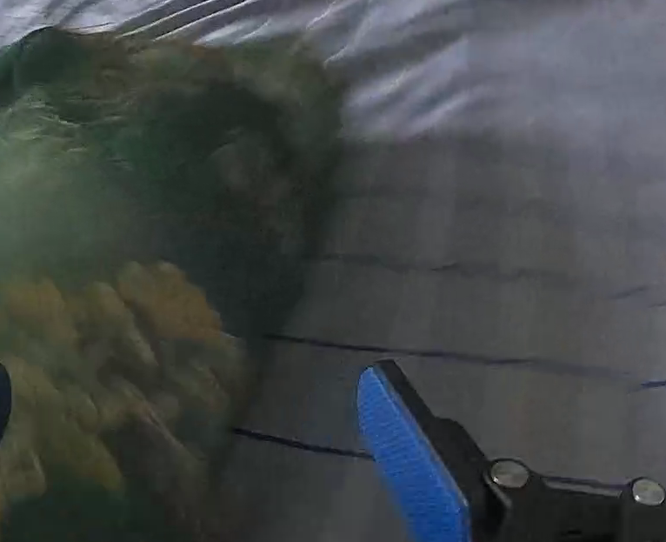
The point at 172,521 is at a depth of 0.138 m.
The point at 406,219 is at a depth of 0.253 m.
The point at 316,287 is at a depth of 0.224 m.
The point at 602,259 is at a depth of 0.230 m.
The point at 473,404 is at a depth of 0.184 m.
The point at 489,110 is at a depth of 0.329 m.
